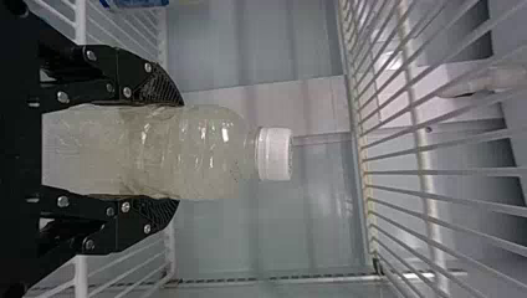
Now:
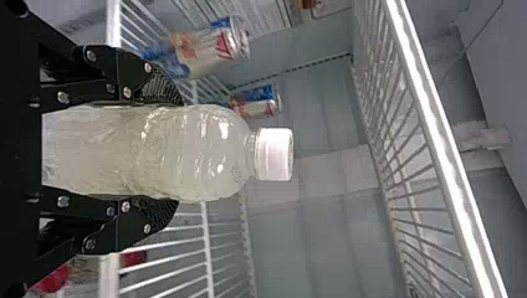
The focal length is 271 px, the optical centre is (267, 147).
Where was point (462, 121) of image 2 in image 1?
[463, 59]
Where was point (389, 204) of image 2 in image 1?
[361, 153]
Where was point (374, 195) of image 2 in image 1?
[344, 142]
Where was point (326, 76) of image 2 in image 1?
out of view
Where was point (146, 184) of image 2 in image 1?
moved
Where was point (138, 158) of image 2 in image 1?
moved
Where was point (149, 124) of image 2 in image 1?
moved
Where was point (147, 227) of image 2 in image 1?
on the gripper
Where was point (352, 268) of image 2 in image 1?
[304, 231]
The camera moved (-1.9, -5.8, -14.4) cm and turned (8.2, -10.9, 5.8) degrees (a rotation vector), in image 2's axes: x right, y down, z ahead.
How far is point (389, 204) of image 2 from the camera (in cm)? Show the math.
Match in image 1: (361, 153)
Lens distortion: small
Corrected for the turn = (361, 153) rotated by (-8.2, 10.9, -5.8) degrees = (427, 181)
Shift in x = 427 − 389 = 38 px
Pixels from centre = 427 − 267 = 160 px
Depth = (focal length × move right − pixels from centre × move ahead) / shift = (271 × (-1.9) − 160 × (-14.4)) / 38 = (-514.9 − (-2304)) / 38 = 1789.1 / 38 = 47.1 cm
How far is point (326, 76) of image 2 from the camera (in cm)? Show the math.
Match in image 1: out of view, so can't triangulate
Depth by eye ≈ 58.0 cm
